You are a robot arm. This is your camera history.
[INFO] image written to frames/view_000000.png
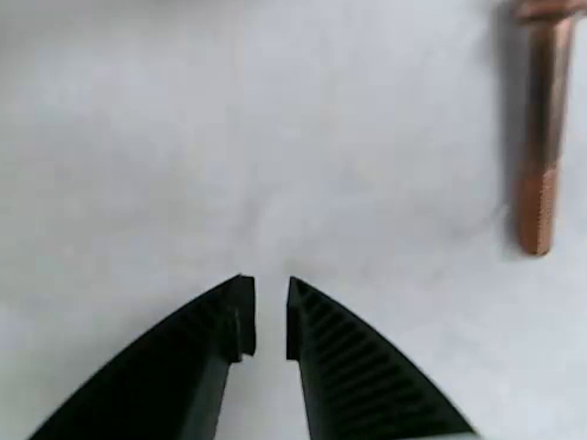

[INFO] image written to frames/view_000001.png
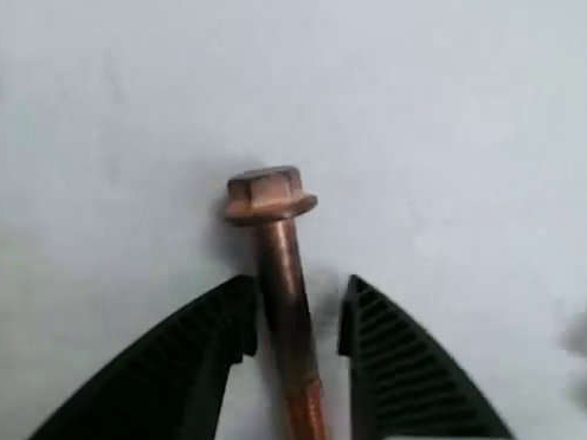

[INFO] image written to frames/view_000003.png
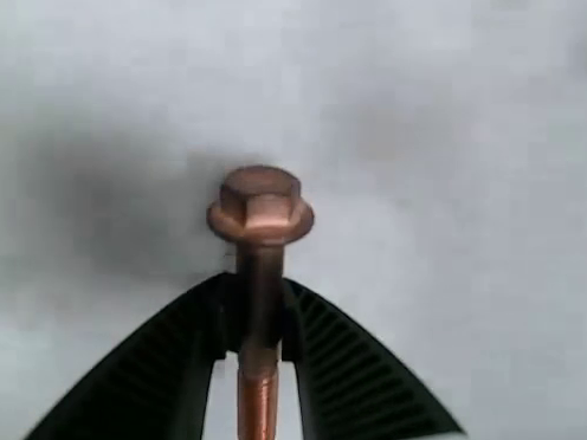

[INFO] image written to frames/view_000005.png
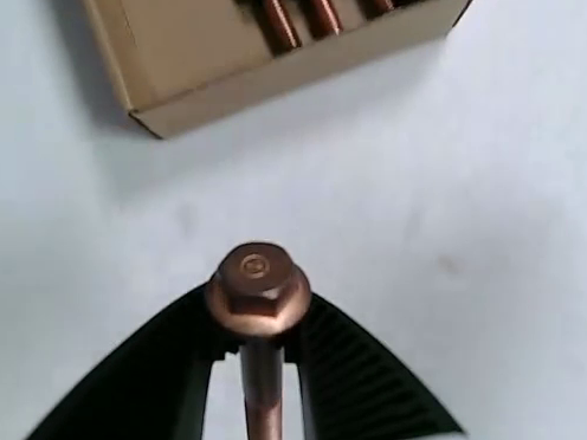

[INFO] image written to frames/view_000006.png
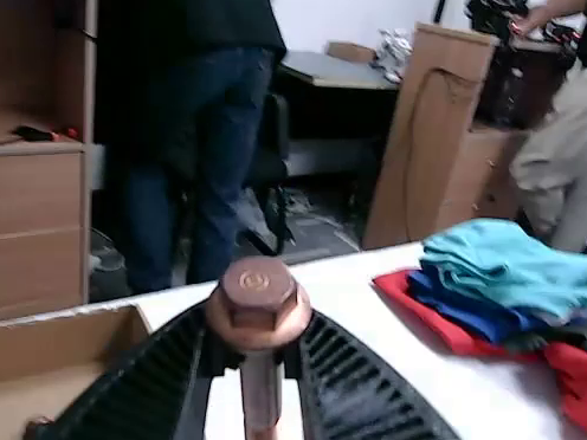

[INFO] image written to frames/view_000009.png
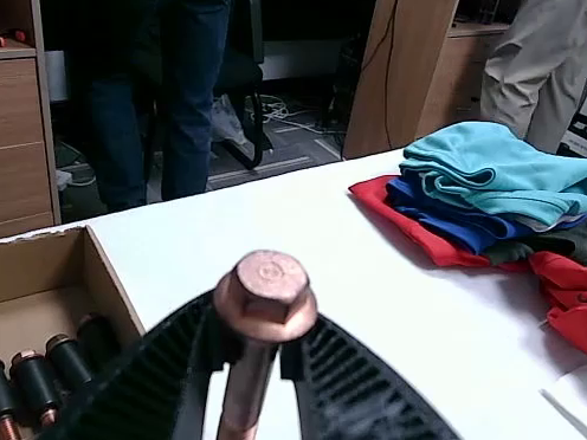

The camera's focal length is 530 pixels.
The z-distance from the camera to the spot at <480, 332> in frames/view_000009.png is 42.4 centimeters.
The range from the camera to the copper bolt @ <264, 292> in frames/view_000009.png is 11.5 centimeters.
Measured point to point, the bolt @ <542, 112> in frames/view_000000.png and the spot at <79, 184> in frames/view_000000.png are 13.5 centimeters apart.
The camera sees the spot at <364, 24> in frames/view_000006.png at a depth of 273.9 centimeters.
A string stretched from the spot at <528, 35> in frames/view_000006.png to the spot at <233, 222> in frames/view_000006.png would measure 120.0 centimeters.
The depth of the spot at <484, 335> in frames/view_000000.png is 17.8 centimeters.
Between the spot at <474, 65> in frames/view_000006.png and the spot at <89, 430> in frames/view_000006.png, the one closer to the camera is the spot at <89, 430> in frames/view_000006.png.
